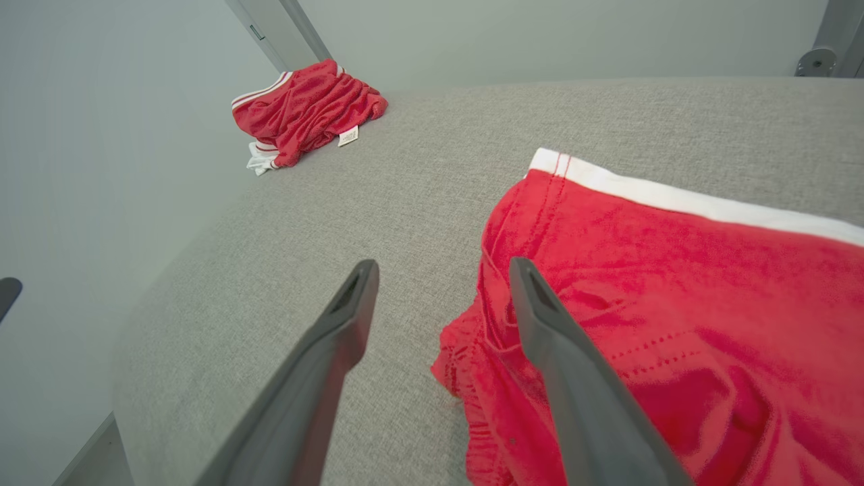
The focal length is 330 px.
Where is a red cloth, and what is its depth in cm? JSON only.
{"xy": [316, 102], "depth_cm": 40.7}
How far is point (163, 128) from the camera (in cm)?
69.0
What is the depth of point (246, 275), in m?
0.309
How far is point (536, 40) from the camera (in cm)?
56.7
